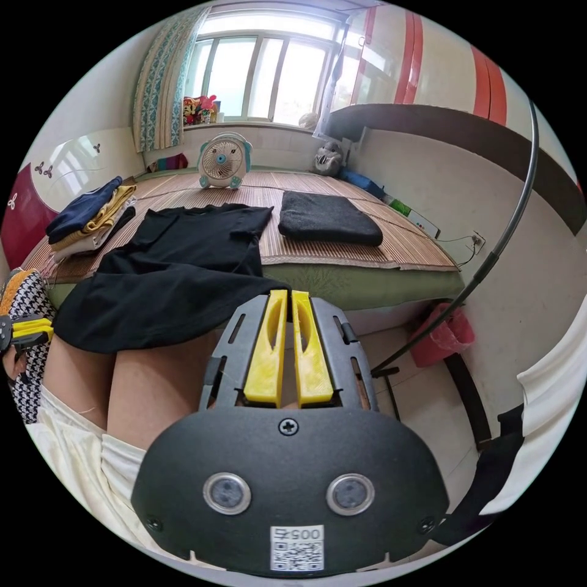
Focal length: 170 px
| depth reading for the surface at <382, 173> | 1.271 m |
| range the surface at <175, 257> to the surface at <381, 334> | 1.112 m |
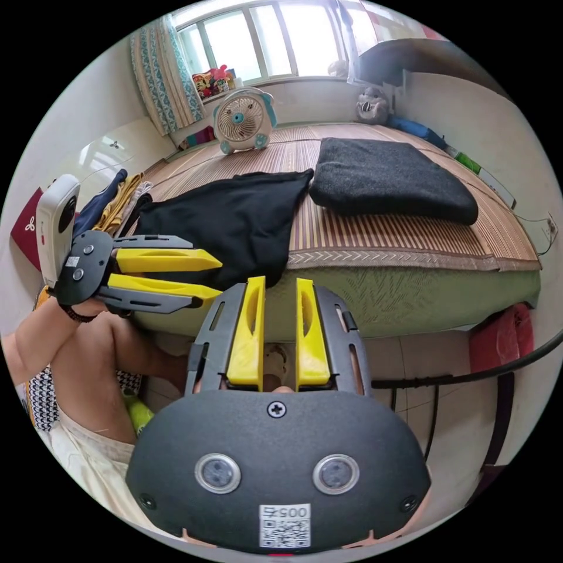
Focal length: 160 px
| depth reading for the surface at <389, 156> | 0.295 m |
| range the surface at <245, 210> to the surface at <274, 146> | 0.555 m |
